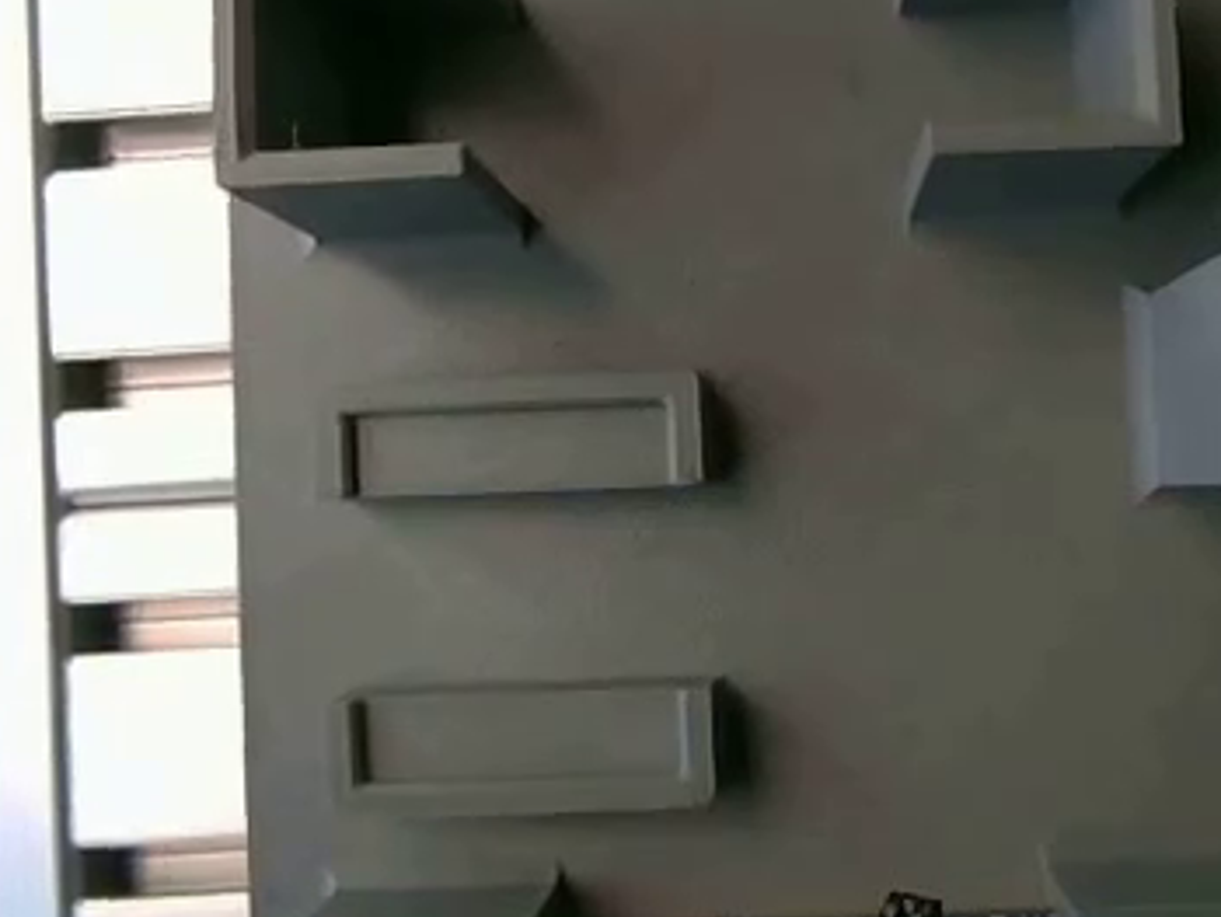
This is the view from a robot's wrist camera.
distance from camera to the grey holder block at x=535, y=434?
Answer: 20.8 centimetres.
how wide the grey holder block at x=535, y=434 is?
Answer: 1.7 centimetres.
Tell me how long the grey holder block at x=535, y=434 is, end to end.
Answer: 5.7 centimetres.
